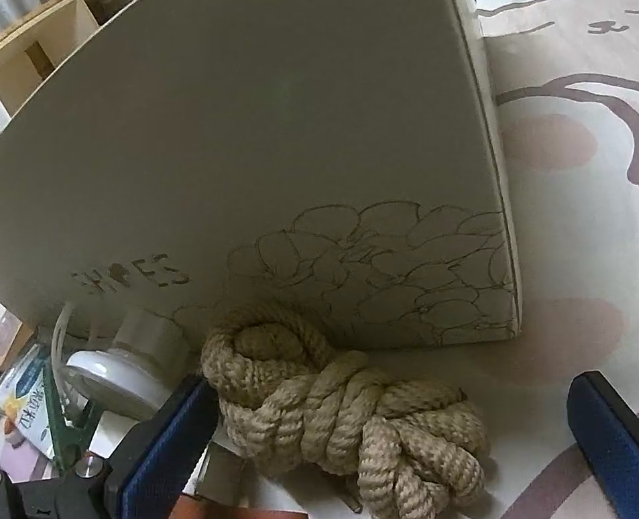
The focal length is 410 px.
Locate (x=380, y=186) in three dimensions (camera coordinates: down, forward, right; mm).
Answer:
(-14, 78, 11)

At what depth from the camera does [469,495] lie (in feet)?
0.252

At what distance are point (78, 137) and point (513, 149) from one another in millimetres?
165

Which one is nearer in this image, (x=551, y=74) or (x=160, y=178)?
(x=160, y=178)

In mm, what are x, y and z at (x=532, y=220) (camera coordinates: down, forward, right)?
(-14, 133, 75)

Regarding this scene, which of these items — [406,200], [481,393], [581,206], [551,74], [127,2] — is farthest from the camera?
[127,2]

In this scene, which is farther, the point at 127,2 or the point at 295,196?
the point at 127,2

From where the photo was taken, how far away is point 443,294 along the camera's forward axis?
9.9 centimetres

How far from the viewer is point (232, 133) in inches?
2.98

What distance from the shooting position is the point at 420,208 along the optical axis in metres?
0.080

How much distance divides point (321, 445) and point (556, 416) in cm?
6.0

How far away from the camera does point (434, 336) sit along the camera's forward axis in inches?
4.48

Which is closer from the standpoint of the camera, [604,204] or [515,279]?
[515,279]

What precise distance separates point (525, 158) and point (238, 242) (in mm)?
126

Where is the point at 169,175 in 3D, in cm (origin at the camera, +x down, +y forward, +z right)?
(-1.9, 8.8, -3.4)

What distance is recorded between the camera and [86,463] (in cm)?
7.2

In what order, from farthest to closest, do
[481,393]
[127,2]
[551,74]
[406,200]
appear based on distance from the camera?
[127,2] > [551,74] > [481,393] > [406,200]

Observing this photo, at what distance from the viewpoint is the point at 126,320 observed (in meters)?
0.146

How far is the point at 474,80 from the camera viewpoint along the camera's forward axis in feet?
0.192

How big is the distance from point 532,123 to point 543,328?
0.113m

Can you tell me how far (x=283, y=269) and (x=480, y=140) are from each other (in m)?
0.058

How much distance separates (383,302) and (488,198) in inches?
1.65

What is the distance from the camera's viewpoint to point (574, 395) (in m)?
0.083
